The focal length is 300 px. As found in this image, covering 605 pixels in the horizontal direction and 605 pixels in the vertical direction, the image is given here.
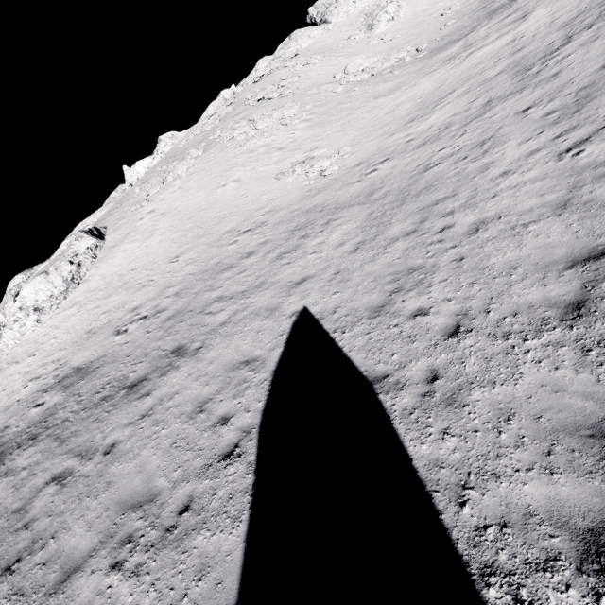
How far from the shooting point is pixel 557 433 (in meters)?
4.60

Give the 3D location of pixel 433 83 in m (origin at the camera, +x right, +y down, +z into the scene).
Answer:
(9.87, -16.49, 22.80)

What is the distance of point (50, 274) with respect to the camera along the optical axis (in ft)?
74.3

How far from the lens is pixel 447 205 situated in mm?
11133

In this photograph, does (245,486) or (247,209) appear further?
(247,209)

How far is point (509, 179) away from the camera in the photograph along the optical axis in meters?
10.4

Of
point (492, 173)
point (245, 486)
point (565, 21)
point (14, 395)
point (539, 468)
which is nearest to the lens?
point (539, 468)

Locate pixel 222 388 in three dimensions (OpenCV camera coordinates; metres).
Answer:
(-2.37, 2.56, 8.97)

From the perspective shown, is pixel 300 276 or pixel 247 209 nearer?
pixel 300 276

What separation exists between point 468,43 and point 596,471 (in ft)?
112

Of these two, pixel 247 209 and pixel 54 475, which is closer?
pixel 54 475

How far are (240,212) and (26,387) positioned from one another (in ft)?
51.3

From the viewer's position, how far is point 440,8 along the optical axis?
43.1 m

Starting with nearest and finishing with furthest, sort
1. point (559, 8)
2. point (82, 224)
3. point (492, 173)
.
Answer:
point (492, 173) < point (559, 8) < point (82, 224)

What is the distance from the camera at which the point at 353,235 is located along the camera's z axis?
12.9 metres

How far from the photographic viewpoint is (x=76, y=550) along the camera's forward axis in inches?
263

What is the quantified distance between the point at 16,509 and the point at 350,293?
38.7ft

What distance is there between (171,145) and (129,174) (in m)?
7.14

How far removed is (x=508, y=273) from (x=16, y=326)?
1162 inches

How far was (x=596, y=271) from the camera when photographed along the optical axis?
20.9ft

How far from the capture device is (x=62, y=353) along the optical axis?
17.3m

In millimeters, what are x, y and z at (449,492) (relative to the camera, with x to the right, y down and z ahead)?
(2242, 2891, 4613)

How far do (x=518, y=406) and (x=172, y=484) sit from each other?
735 centimetres
